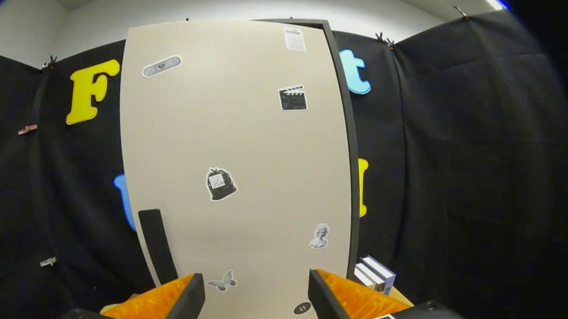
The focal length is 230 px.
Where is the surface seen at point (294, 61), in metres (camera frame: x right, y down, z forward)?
(0.022, -0.180, 0.333)

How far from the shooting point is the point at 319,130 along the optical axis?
1.131 feet

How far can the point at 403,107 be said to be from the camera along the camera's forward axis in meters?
1.017

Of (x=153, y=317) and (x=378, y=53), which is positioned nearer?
(x=153, y=317)

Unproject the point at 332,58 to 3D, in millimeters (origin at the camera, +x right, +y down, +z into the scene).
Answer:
(91, -207, 366)

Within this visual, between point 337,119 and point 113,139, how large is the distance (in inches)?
30.59

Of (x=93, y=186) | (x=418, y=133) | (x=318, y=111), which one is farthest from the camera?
(x=418, y=133)

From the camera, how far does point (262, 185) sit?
0.306 meters

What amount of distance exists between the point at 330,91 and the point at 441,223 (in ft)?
2.988

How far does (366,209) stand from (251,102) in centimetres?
87.6

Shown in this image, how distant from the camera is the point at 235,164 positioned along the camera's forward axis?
29.2 cm

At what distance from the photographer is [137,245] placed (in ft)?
2.192

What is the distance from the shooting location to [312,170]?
1.107 ft

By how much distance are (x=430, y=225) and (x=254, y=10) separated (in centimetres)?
144.5

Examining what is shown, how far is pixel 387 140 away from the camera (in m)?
1.002

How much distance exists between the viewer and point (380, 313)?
0.078m

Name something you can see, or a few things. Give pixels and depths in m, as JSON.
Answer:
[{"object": "pale printed label", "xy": [294, 39], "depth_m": 0.337}]

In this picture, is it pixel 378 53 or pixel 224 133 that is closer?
pixel 224 133
